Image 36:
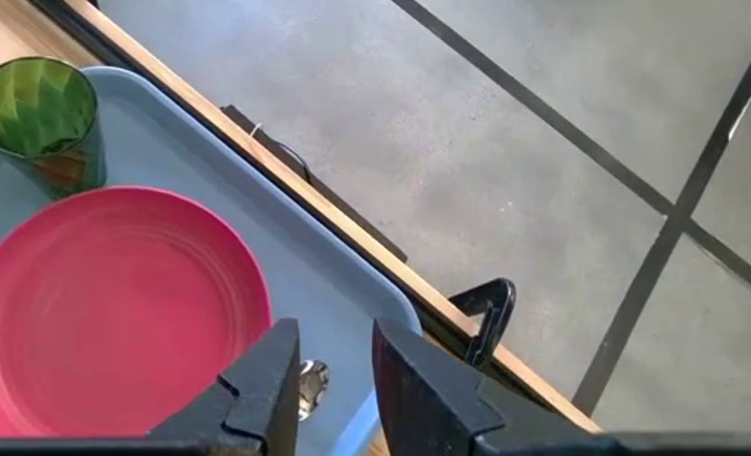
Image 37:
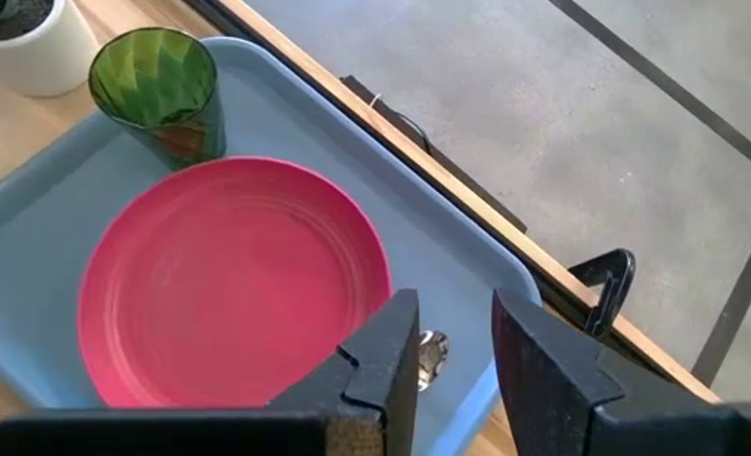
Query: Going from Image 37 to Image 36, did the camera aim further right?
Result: yes
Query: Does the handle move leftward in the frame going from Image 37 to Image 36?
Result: yes
